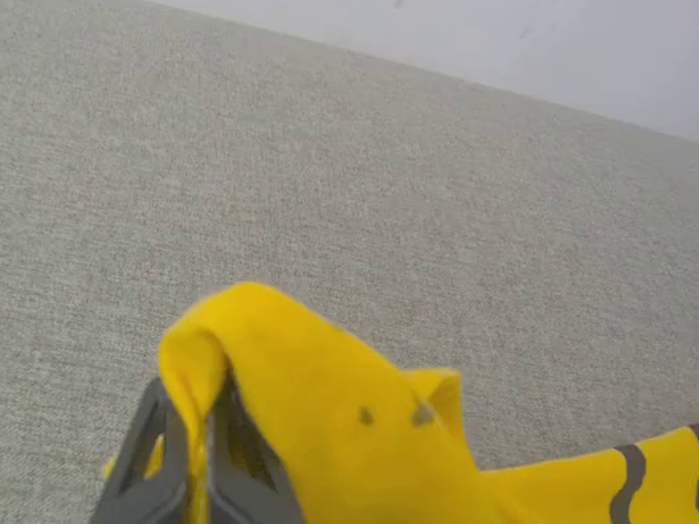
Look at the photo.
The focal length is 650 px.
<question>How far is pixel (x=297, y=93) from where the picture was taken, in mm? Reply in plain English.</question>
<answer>Around 326 mm.</answer>
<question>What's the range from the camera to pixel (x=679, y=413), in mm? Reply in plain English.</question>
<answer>Pixel (x=679, y=413) sits about 239 mm away.</answer>
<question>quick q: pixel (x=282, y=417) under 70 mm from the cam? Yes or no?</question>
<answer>No.</answer>
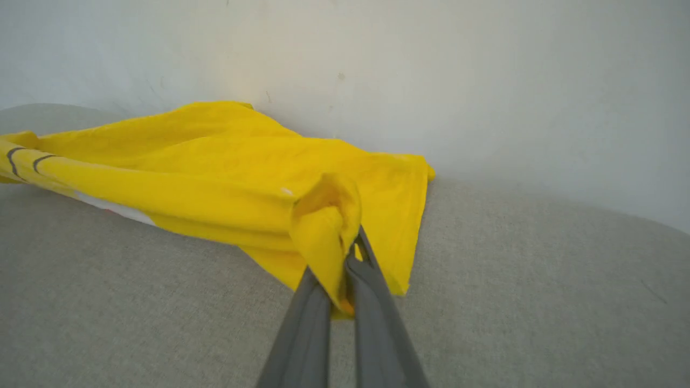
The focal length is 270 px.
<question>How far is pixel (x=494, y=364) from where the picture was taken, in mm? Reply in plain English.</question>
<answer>Around 164 mm.</answer>
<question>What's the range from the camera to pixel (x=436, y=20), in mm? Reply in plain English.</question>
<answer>Pixel (x=436, y=20) sits about 279 mm away.</answer>
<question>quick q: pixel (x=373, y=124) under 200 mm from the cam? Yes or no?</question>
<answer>No.</answer>
